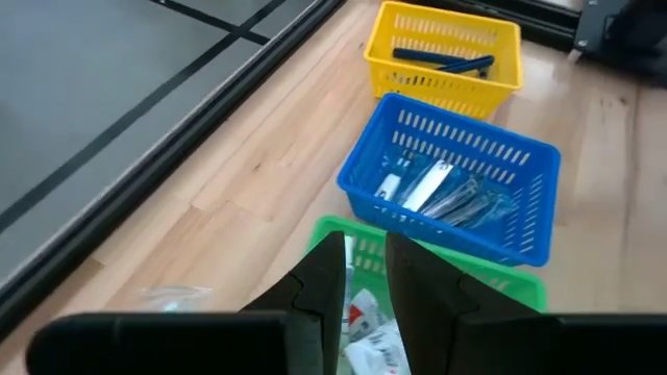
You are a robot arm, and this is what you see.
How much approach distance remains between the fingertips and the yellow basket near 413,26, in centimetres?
34.3 centimetres

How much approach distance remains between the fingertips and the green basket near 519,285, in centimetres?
8.7 centimetres

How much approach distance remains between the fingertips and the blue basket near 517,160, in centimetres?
18.7 centimetres

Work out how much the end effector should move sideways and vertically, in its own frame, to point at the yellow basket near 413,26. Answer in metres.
right by 0.079 metres, up by 0.103 metres

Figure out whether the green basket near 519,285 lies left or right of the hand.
right

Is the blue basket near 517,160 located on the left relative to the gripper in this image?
no

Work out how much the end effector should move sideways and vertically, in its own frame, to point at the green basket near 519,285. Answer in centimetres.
right by 10.8 centimetres, down by 7.7 centimetres

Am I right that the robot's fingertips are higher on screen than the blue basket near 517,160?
no

